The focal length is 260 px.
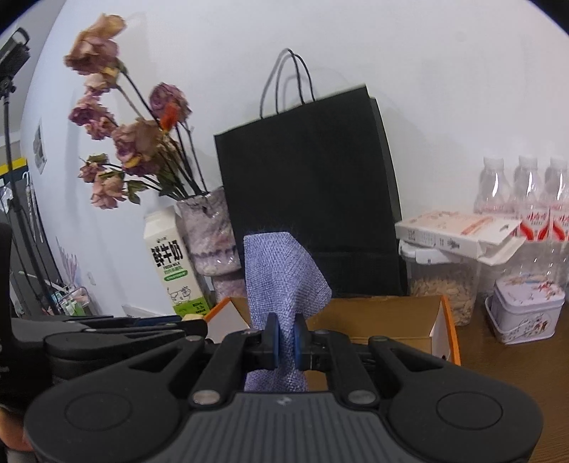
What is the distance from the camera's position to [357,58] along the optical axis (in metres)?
0.31

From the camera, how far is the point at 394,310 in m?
0.32

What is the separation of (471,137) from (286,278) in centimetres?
35.9

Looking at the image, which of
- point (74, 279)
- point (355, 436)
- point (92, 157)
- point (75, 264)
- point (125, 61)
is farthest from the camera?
point (74, 279)

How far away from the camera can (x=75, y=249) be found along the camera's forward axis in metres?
1.27

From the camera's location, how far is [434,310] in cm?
29.4

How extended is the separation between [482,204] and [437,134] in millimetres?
124

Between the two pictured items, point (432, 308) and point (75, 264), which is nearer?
point (432, 308)

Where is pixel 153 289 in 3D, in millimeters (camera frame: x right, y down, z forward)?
(-481, 118, 882)

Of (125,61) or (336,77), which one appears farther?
(125,61)

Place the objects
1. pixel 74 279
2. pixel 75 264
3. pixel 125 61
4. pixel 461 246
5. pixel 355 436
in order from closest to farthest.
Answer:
pixel 355 436 → pixel 461 246 → pixel 125 61 → pixel 75 264 → pixel 74 279

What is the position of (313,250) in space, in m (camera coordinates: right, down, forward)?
(0.039, -0.009, 0.367)

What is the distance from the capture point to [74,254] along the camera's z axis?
4.338 feet

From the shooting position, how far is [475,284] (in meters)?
0.28

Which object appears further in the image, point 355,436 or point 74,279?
point 74,279

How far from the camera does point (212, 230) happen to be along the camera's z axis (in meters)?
0.44

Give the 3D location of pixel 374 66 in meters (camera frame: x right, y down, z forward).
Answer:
(0.137, -0.290, 0.310)

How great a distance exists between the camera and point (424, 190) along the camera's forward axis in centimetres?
36.1

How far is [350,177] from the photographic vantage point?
29.5 centimetres

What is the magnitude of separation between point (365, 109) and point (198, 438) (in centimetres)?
30.2

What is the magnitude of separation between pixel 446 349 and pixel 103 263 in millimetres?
1346

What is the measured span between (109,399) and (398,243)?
34.4cm

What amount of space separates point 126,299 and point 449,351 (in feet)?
4.11
